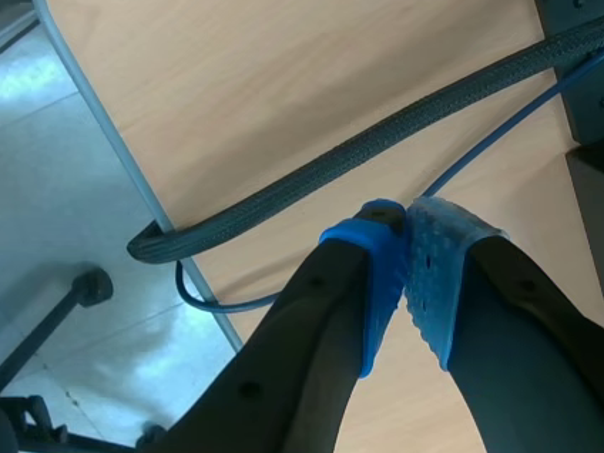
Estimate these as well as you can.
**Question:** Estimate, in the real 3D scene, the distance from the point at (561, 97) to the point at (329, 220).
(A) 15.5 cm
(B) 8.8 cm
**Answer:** A

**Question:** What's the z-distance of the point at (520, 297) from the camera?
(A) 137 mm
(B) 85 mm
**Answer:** B

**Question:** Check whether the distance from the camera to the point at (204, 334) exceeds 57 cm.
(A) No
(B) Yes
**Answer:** B

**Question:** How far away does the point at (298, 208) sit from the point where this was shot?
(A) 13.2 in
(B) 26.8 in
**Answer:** A

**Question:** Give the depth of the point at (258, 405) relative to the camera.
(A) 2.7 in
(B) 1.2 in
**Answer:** A

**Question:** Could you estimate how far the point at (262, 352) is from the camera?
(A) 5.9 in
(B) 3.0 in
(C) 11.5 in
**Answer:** B

